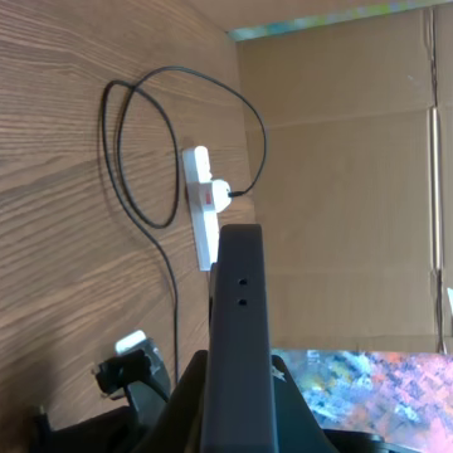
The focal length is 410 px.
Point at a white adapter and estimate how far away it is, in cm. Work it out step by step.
Pixel: (209, 190)
Opposite edges: (190, 210), (228, 204)
Apparent span = √((228 - 190)² + (210 - 204)²) = 38 px
Physical span ≈ 6.3 cm
Depth = focal length · physical span / apparent span = 410 · 6.3 / 38 = 68.0 cm
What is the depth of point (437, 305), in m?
0.984
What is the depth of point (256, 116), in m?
1.013
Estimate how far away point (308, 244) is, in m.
1.040
